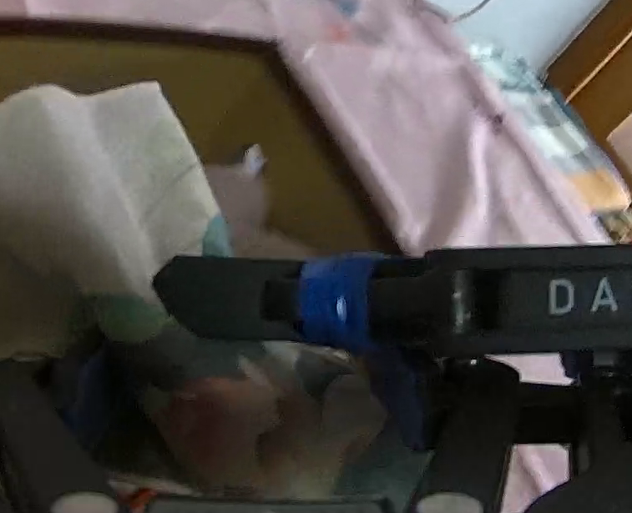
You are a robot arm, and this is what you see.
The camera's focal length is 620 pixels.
1. From where this photo was taken, how far away is pixel <264, 73>, in inches?
roughly 11.8 in
2. Is pixel <315, 8> nearer to the point the photo was taken from than pixel <488, 414>? Reply YES or NO.
NO
3. Camera-to-pixel <235, 157> range, in inches?
roughly 12.9 in
4. From the viewpoint of this shot, is pixel <464, 208> under 39 in away? Reply YES or NO.
YES
5. depth of pixel <432, 64>
Measure in inches.
roughly 24.6 in
6. distance camera pixel <411, 106>
Measure in inches.
roughly 21.8 in
